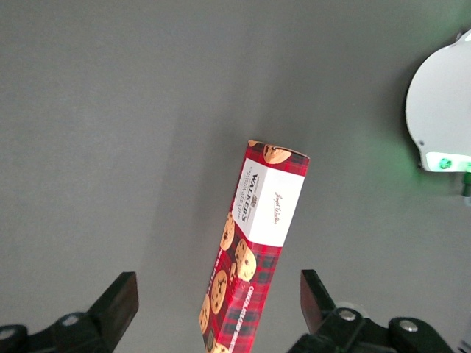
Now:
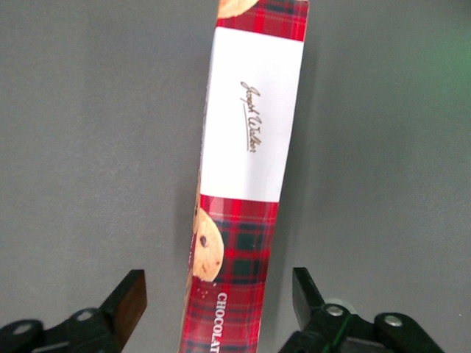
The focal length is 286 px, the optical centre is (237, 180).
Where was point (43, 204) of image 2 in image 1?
[130, 222]
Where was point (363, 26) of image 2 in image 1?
[328, 140]
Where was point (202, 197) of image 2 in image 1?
[248, 242]
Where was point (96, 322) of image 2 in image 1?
on the gripper
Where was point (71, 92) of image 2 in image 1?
[159, 158]
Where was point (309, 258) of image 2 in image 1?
[279, 265]
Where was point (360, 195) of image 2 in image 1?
[313, 231]
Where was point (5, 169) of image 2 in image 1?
[112, 199]
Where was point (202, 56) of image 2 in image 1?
[238, 146]
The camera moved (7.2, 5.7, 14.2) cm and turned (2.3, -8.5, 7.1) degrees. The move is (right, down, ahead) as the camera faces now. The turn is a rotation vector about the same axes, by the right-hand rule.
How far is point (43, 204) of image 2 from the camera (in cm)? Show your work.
In image 1: (130, 222)
Lens distortion: small
Without the rotation = (130, 222) rotated by (-2.3, 8.5, -7.1) degrees = (182, 242)
Shift in x = 182 - 43 = 139 px
Pixels from centre = 182 - 237 = -55 px
Depth = (focal length · move right - pixels from centre · move ahead) / shift = (286 · 7.2 - (-55) · 14.2) / 139 = (2059.2 - (-781)) / 139 = 2840.2 / 139 = 20.4 cm
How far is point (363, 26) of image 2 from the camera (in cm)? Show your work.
In image 1: (328, 140)
Lens distortion: small
Without the rotation = (328, 140) rotated by (-2.3, 8.5, -7.1) degrees = (371, 135)
Shift in y = 135 - 26 = 109 px
Pixels from centre = 135 - 180 = -45 px
Depth = (focal length · move down - pixels from centre · move ahead) / shift = (286 · 5.7 - (-45) · 14.2) / 109 = (1630.2 - (-639)) / 109 = 2269.2 / 109 = 20.8 cm
